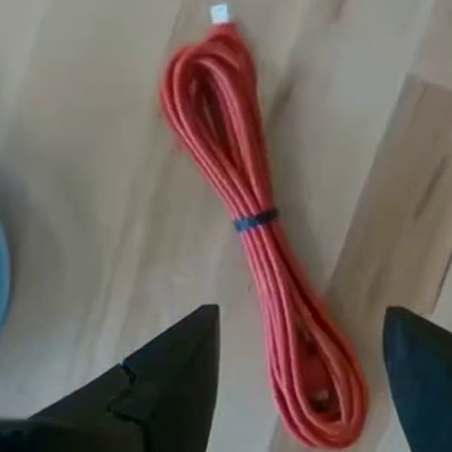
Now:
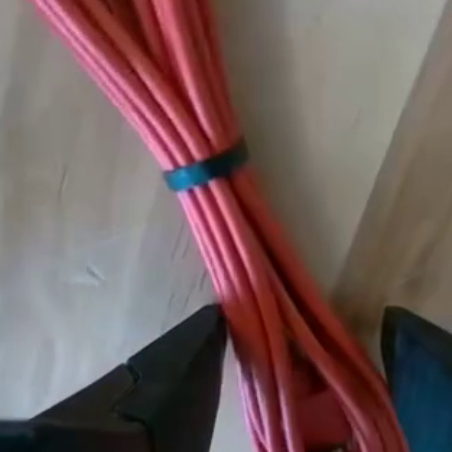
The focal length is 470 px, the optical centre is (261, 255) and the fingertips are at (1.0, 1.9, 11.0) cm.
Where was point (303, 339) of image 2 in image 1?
[306, 320]
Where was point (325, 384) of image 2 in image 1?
[317, 350]
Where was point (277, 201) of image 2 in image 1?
[289, 244]
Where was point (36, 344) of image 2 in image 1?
[150, 317]
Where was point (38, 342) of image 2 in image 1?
[151, 316]
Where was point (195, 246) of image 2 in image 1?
[247, 263]
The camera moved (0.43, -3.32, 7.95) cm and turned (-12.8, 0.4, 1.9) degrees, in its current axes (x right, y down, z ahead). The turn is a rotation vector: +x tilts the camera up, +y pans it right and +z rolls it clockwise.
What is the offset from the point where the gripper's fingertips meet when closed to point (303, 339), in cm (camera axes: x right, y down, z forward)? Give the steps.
Match in image 1: (306, 320)
Lens distortion: small
Corrected for the turn = (306, 320) rotated by (12.8, -0.4, -1.9) degrees = (303, 213)
Parallax in y = 213 - 339 = -126 px
Pixels from centre = 213 - 255 = -42 px
Depth = (focal length * move down - pixels from centre * move ahead) / parallax = (470 * (-3.32) - (-42) * 7.95) / (-126) = (-1560.4 - (-333.9)) / (-126) = -1226.5 / (-126) = 9.7 cm
Right of the camera = (x - centre x) * depth / focal length = (303 - 261) * 9.7 / 470 = 0.9 cm
Down from the camera = (y - centre y) * depth / focal length = (339 - 255) * 9.7 / 470 = 1.7 cm
Offset = (right, down, depth) - fingertips = (0.9, 1.7, 9.7) - (1.0, 1.9, 11.0) = (-0.1, -0.2, -1.3) cm
Would closing now pinch that exact spot? yes
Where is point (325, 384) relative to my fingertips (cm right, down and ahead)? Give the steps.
Match in image 1: (317, 350)
Lens distortion: small
Corrected for the turn = (317, 350) rotated by (12.8, -0.4, -1.9) degrees = (314, 242)
Parallax in y = 242 - 384 = -142 px
Pixels from centre = 242 - 255 = -13 px
Depth = (focal length * move down - pixels from centre * move ahead) / parallax = (470 * (-3.32) - (-13) * 7.95) / (-142) = (-1560.4 - (-103.35)) / (-142) = -1457.05 / (-142) = 10.3 cm
Right of the camera = (x - centre x) * depth / focal length = (325 - 261) * 10.3 / 470 = 1.4 cm
Down from the camera = (y - centre y) * depth / focal length = (384 - 255) * 10.3 / 470 = 2.8 cm
Offset = (right, down, depth) - fingertips = (1.4, 2.8, 10.3) - (1.0, 1.9, 11.0) = (0.4, 0.9, -0.7) cm
Would closing now pinch that exact spot? yes
